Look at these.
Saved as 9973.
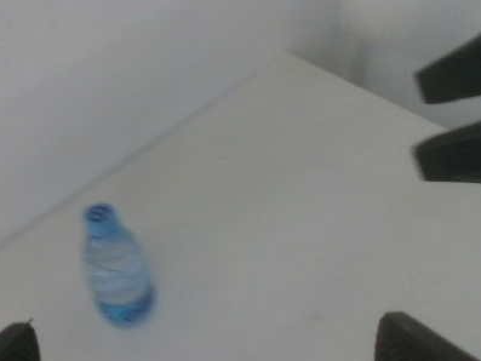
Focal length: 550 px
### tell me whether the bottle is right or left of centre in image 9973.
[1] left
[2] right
1

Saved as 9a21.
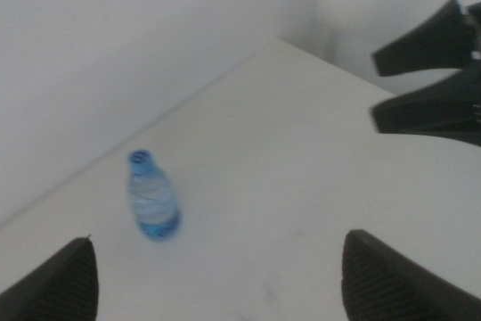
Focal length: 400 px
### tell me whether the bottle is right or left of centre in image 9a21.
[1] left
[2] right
1

